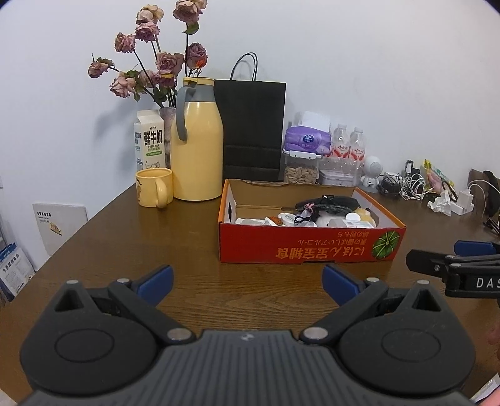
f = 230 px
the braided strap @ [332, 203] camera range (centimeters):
44
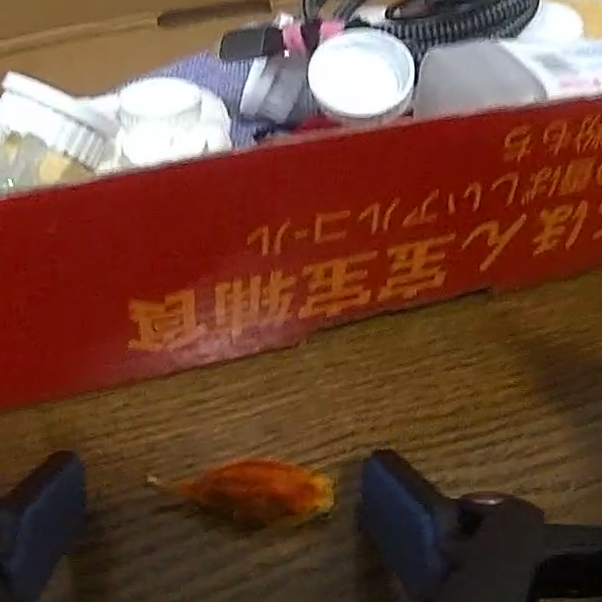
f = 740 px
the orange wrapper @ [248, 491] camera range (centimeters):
16
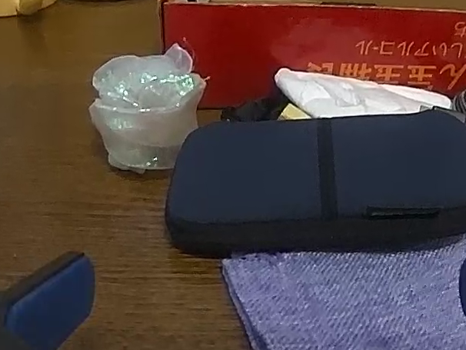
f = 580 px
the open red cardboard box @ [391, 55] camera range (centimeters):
36
